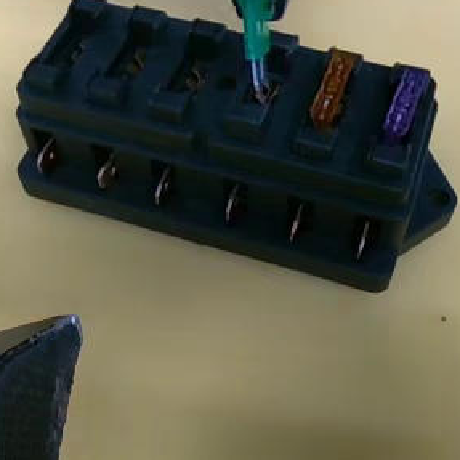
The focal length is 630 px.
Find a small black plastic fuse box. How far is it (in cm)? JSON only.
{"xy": [148, 129], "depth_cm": 13.6}
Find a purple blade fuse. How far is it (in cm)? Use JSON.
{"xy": [415, 79], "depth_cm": 13.1}
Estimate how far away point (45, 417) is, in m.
0.086
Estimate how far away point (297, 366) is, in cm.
13.7
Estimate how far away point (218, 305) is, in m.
0.146
